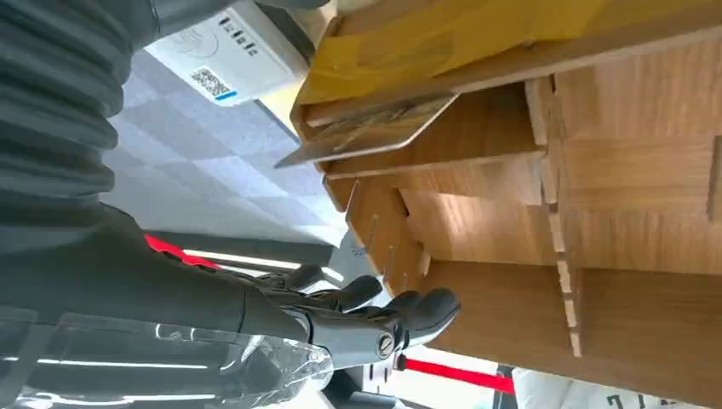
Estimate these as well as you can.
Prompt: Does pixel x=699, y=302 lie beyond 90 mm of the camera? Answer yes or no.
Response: Yes

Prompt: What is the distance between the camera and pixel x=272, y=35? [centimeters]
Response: 18 cm

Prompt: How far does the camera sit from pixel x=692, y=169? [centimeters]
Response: 14 cm

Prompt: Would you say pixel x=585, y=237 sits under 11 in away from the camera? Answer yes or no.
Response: Yes

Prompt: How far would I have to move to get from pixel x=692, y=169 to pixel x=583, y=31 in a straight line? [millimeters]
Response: 77 mm

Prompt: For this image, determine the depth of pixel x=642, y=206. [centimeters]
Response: 16 cm

